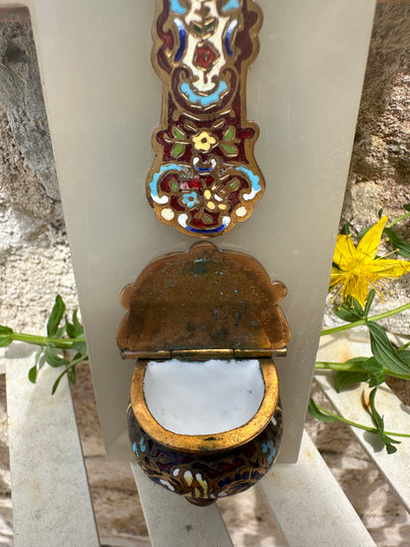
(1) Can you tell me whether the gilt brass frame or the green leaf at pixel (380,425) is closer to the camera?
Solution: The gilt brass frame.
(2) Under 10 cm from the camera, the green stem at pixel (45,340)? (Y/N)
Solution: N
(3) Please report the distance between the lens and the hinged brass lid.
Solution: It's about 23.9 cm away.
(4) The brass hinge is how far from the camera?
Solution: 24.2 cm or so.
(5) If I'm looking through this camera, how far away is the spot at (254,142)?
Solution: Depth: 21.1 cm.
